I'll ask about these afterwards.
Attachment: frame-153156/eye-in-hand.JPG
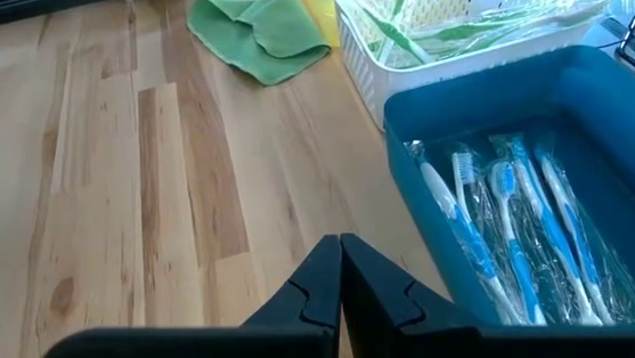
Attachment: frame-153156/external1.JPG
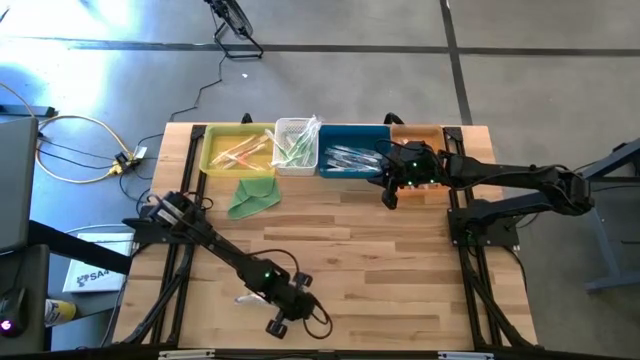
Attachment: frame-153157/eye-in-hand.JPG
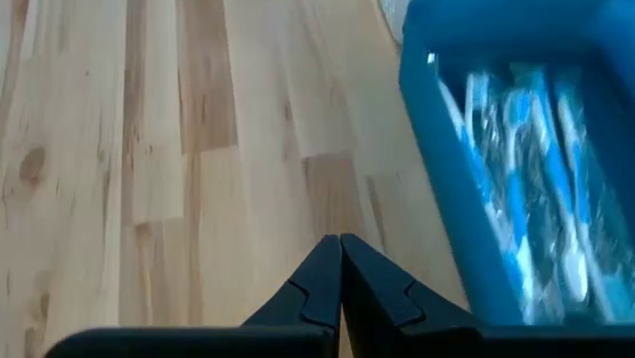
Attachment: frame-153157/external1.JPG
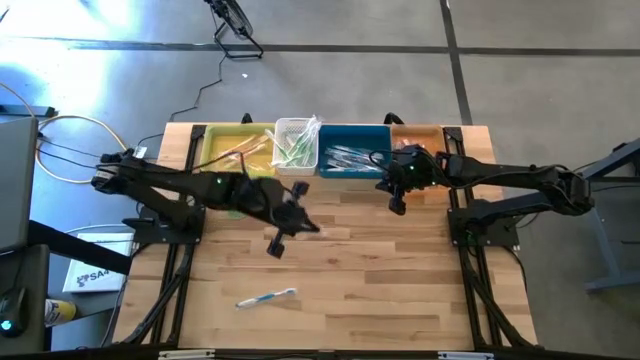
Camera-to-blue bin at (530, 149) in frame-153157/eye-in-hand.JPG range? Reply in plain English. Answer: The distance between the lens and the blue bin at (530, 149) in frame-153157/eye-in-hand.JPG is 273 millimetres.
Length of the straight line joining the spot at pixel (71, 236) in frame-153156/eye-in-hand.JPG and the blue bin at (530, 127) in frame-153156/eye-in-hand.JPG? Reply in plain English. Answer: Between the spot at pixel (71, 236) in frame-153156/eye-in-hand.JPG and the blue bin at (530, 127) in frame-153156/eye-in-hand.JPG, the distance is 419 millimetres.
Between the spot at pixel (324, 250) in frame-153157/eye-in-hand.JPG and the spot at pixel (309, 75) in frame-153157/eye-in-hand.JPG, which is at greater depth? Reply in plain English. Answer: Of the spot at pixel (324, 250) in frame-153157/eye-in-hand.JPG and the spot at pixel (309, 75) in frame-153157/eye-in-hand.JPG, the one farther from the camera is the spot at pixel (309, 75) in frame-153157/eye-in-hand.JPG.
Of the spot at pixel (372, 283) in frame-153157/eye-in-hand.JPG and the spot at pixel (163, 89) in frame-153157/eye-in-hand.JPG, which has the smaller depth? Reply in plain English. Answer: Checking the spot at pixel (372, 283) in frame-153157/eye-in-hand.JPG against the spot at pixel (163, 89) in frame-153157/eye-in-hand.JPG, the one with less depth is the spot at pixel (372, 283) in frame-153157/eye-in-hand.JPG.
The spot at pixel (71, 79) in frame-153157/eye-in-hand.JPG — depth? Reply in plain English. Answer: The camera is separated from the spot at pixel (71, 79) in frame-153157/eye-in-hand.JPG by 298 millimetres.
